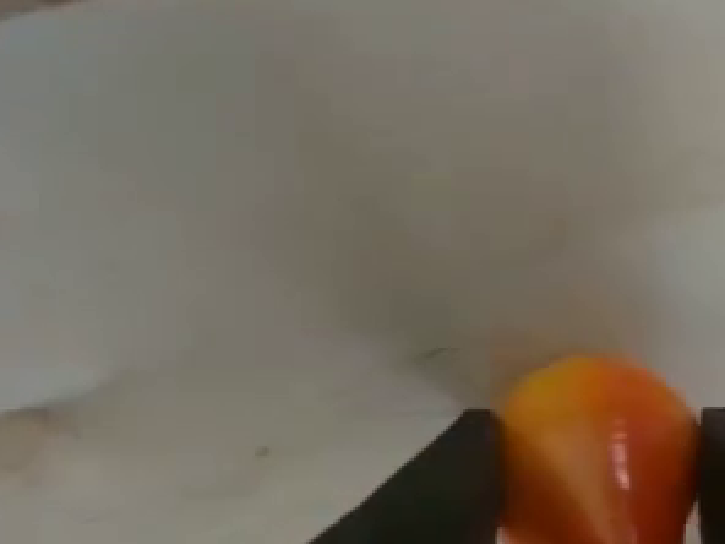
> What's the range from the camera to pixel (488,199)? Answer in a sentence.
It's 10 centimetres away.
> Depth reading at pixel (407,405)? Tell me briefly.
Estimated at 11 centimetres.
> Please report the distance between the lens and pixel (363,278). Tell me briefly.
Estimated at 10 centimetres.
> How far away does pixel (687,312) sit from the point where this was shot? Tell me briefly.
Looks like 11 centimetres.
